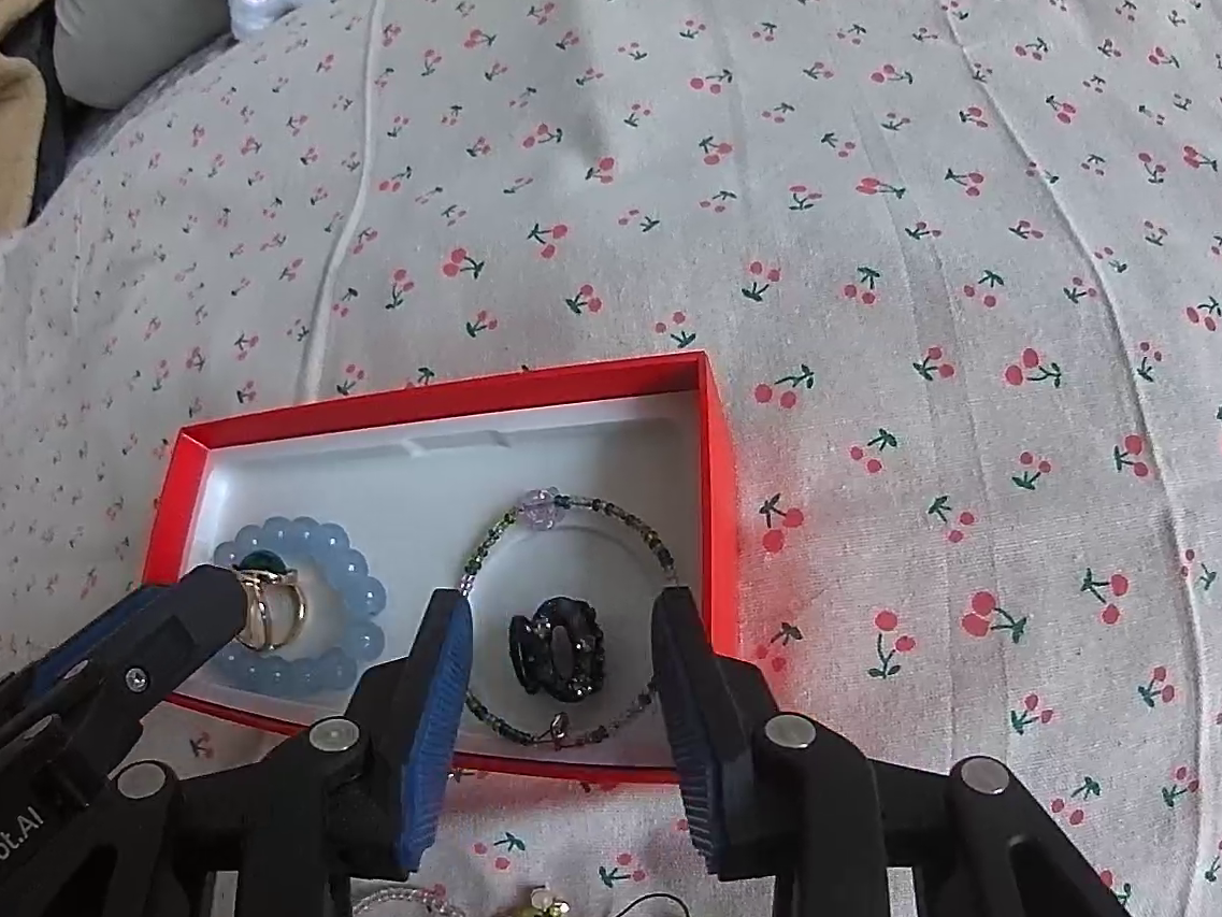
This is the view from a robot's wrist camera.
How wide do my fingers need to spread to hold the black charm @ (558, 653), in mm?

21 mm.

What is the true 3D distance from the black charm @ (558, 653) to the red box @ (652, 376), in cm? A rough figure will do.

7 cm.

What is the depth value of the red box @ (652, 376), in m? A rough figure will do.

0.15 m.

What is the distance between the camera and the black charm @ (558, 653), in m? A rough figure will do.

0.14 m.

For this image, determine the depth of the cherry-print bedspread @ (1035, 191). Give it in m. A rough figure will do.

0.18 m.

